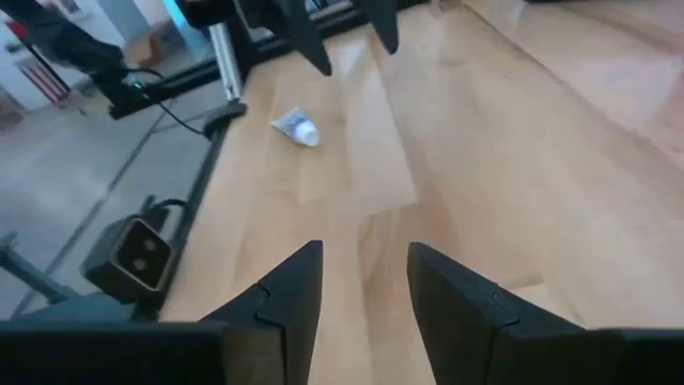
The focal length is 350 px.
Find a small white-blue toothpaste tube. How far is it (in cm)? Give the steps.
Location: (296, 127)
Edge pixels: (290, 137), (309, 118)
Apparent size = sqrt((309 - 290)^2 + (137 - 118)^2) = 27 px
Physical size ≈ 2.7 cm
Distance from the camera = focal length * physical size / apparent size = 350 * 2.7 / 27 = 35.0 cm
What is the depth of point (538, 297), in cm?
16.5
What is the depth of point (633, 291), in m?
0.153
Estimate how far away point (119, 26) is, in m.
3.965
